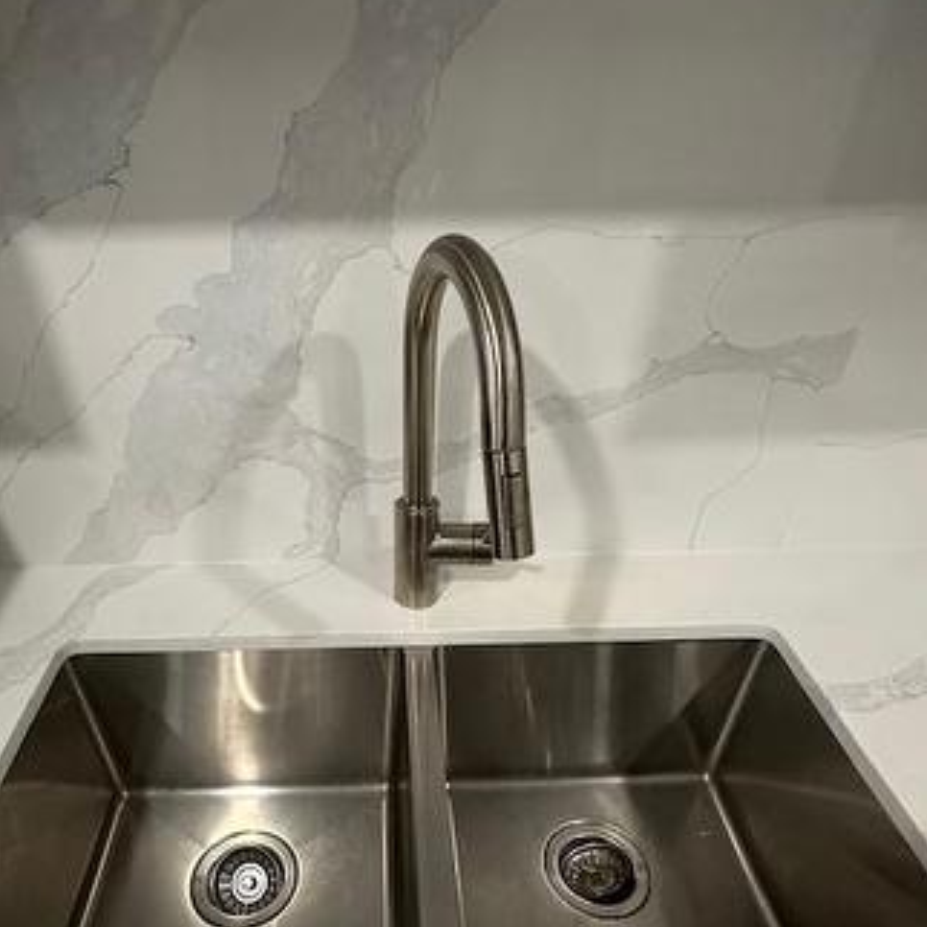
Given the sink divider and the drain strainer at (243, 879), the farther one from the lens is the drain strainer.
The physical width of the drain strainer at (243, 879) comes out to 11.7 cm.
